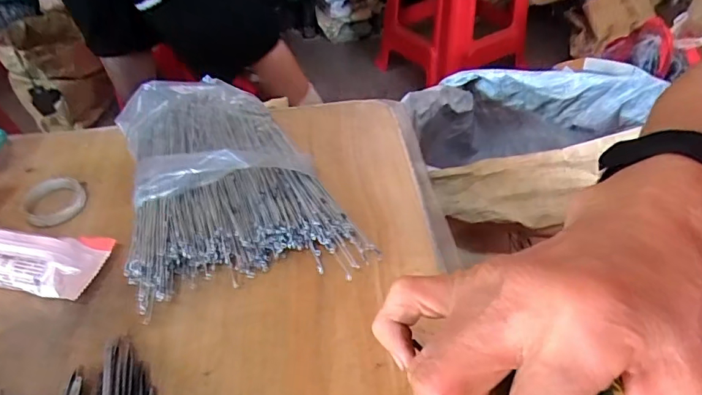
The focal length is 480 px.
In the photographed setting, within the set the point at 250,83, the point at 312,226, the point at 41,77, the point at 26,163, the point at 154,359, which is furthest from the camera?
the point at 41,77

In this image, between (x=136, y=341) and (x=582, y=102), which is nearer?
(x=136, y=341)

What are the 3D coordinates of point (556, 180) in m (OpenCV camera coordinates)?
(0.198, -0.016, 0.460)

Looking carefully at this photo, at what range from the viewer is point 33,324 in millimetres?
308

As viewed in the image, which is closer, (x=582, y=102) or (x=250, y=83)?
(x=582, y=102)

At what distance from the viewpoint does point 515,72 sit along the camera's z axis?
65.9 centimetres

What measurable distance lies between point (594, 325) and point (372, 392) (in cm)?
14.9

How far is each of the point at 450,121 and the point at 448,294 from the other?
22.52 inches

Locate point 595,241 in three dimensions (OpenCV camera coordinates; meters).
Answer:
(0.093, 0.017, 0.183)

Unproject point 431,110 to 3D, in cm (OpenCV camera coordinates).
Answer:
(11.4, -12.4, 67.7)

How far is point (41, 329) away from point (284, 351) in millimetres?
160

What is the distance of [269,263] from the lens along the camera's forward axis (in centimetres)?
33.2

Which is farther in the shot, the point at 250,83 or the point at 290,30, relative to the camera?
the point at 290,30

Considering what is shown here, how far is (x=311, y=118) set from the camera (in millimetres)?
456

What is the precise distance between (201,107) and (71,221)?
0.141 meters

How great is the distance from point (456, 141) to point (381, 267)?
50.1 cm

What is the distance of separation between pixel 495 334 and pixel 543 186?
332mm

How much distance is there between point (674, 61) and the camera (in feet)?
3.877

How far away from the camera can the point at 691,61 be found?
46.20 inches

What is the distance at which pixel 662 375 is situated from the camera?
0.523 ft

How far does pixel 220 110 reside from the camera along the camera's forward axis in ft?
1.411

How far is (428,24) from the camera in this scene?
6.083 feet

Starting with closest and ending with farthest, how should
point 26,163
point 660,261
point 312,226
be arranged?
point 660,261 → point 312,226 → point 26,163
